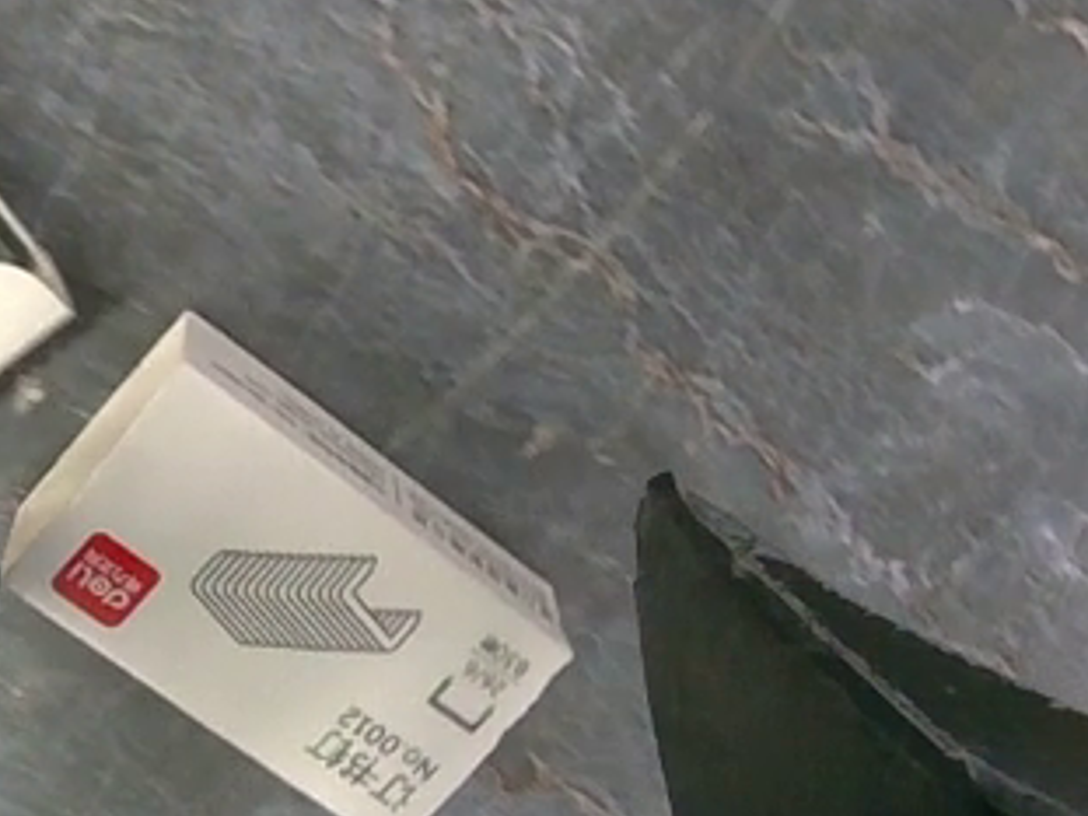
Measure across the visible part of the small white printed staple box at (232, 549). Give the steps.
Real size ≈ 5.4 cm
Edges: (83, 434), (490, 748)
Apparent size = √((490 − 83)² + (748 − 434)²) = 514 px
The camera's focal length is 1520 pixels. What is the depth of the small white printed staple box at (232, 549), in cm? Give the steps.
Distance = focal length × real size / apparent size = 1520 × 5.4 / 514 = 16.0 cm
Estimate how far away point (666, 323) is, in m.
0.17
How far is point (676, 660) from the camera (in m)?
0.13
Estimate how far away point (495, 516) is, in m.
0.17
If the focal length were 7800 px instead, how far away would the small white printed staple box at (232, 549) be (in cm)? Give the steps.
Distance = focal length × real size / apparent size = 7800 × 5.4 / 514 = 81.9 cm
